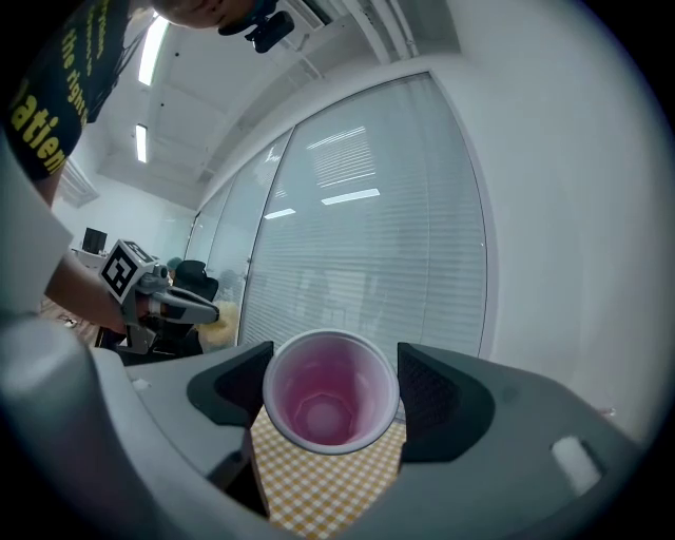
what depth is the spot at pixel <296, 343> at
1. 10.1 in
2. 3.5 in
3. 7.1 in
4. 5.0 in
2
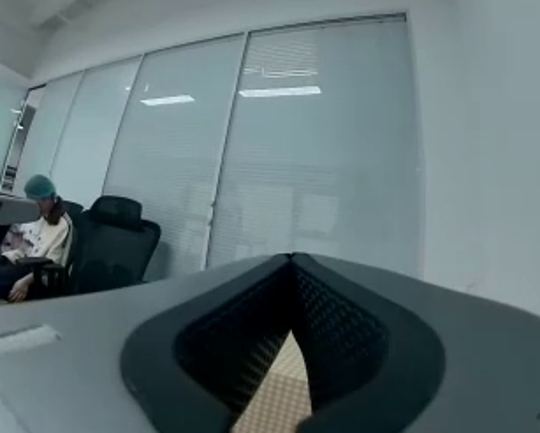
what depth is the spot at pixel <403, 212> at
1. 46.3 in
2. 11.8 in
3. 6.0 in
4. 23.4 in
1
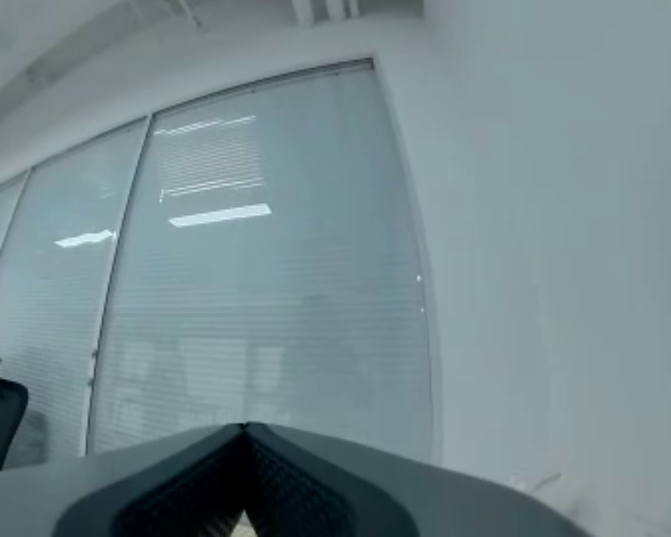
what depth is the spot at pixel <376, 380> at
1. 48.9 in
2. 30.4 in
2
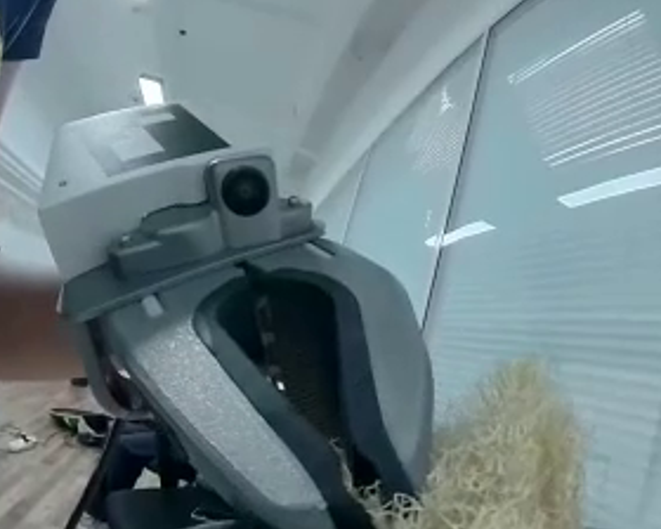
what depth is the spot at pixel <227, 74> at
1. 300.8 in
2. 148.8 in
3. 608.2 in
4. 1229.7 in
2
